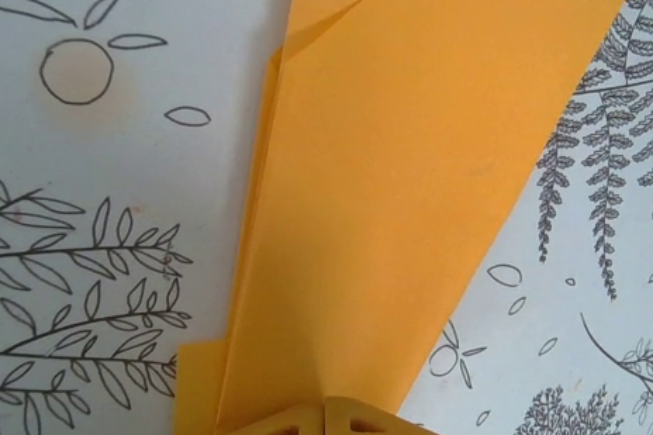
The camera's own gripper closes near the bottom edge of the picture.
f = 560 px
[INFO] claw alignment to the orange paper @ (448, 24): Right: 20 mm, up: 62 mm
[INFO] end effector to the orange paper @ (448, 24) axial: 24 mm
